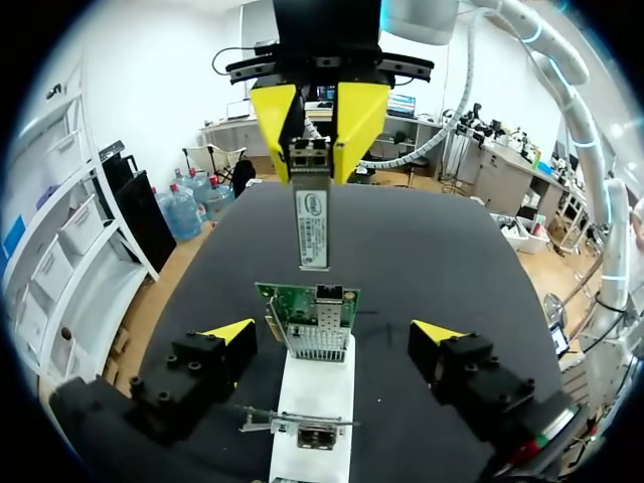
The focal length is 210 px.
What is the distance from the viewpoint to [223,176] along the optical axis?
5.905 feet

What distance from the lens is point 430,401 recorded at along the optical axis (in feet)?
0.583

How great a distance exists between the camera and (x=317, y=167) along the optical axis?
0.090 meters

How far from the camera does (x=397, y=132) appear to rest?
7.569 feet

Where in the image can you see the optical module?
[313, 229]

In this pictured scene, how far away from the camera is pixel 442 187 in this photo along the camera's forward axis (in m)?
2.322

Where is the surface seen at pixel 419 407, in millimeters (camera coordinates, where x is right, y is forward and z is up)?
(100, 175, -185)

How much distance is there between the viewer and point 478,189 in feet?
5.296

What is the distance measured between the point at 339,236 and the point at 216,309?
24.6cm

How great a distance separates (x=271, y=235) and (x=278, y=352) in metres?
0.225

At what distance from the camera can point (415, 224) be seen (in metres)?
0.420

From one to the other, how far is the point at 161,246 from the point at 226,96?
2.266 m

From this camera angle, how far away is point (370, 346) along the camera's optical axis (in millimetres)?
239

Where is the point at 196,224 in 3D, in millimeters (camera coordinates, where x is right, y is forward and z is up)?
(-1117, 1489, 174)

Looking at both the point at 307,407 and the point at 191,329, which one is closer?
the point at 307,407

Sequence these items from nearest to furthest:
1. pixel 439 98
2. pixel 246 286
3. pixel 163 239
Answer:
pixel 246 286 < pixel 163 239 < pixel 439 98

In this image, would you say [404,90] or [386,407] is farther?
[404,90]

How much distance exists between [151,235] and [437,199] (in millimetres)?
1716
